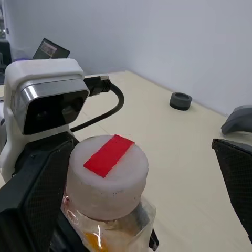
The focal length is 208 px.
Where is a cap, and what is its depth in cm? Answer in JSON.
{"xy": [109, 170], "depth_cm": 9.6}
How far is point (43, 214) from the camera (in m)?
0.068
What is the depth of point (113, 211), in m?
0.096
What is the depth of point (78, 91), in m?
0.127
